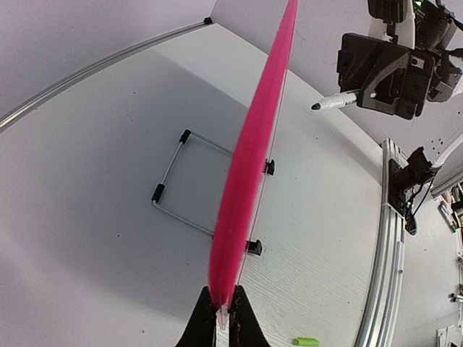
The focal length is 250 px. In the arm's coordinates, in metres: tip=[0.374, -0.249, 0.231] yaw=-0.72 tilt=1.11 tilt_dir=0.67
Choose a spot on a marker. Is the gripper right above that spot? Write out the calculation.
Marker: pixel (338, 100)
Where the gripper would land: (161, 311)
Gap right in the image ≈ 0.062 m
Gap up in the image ≈ 0.107 m
Image right, in the arm's axes = (cos(yaw), sin(yaw)) = (cos(-0.72), sin(-0.72)) = (0.752, -0.659)
Image up, in the arm's axes = (-sin(yaw), cos(yaw)) = (0.659, 0.752)
Move = gap right × image right + gap up × image up = 0.062 × (0.752, -0.659) + 0.107 × (0.659, 0.752) = (0.117, 0.040) m
Target = tip + move = (0.374, -0.249) + (0.117, 0.040) = (0.491, -0.209) m
Length of the move = √(0.117² + 0.040²) = 0.124 m
Lined up (within 0.02 m)? 0.124 ≥ 0.02, so no
